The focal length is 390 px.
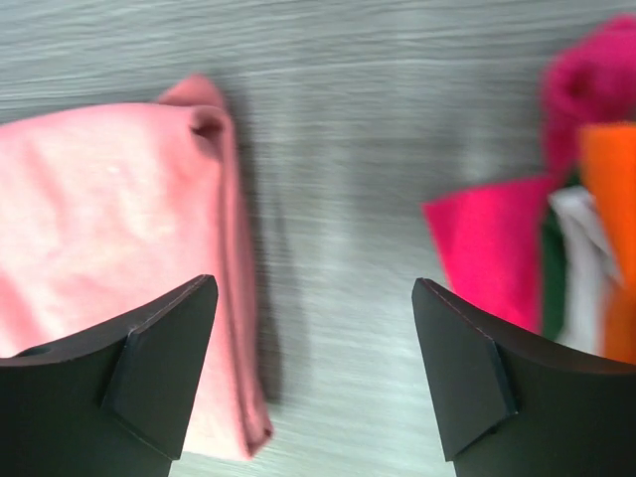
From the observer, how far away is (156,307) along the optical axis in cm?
10.6

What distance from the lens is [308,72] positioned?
178 millimetres

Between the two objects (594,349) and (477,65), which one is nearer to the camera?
(594,349)

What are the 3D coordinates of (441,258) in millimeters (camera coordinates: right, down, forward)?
(57, 10, 181)

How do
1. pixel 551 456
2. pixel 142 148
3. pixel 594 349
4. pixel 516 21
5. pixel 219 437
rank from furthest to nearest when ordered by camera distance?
pixel 219 437
pixel 142 148
pixel 516 21
pixel 594 349
pixel 551 456

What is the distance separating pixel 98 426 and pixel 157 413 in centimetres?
2.7

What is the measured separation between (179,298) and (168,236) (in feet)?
0.291

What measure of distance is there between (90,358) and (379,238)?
141mm

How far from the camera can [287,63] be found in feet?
0.590

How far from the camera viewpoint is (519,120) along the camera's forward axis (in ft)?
0.516

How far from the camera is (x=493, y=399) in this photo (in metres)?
0.081

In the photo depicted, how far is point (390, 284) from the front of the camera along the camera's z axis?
0.195 metres

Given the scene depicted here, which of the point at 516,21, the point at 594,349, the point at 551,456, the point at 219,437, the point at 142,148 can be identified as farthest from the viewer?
the point at 219,437

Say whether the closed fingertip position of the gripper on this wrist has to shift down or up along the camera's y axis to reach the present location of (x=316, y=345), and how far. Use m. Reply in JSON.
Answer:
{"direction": "down", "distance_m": 0.042}

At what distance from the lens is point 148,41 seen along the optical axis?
0.199 meters

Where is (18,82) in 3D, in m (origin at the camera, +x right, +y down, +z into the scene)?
(-0.183, -0.094, 0.233)

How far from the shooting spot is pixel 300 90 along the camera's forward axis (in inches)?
7.16

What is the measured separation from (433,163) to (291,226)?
3.02 inches

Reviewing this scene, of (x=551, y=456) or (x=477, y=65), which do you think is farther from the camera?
(x=477, y=65)

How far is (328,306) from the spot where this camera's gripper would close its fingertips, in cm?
6.3

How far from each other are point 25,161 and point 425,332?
0.707ft

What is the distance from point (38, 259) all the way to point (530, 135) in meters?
0.264

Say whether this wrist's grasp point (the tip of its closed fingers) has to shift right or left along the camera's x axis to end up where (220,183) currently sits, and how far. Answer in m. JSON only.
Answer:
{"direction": "left", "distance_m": 0.043}

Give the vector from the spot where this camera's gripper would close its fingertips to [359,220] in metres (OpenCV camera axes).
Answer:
(0.022, -0.027, 0.041)

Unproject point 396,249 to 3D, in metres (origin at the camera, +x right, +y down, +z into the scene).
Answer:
(0.037, 0.006, 0.189)

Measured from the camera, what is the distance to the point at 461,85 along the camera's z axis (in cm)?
16.0
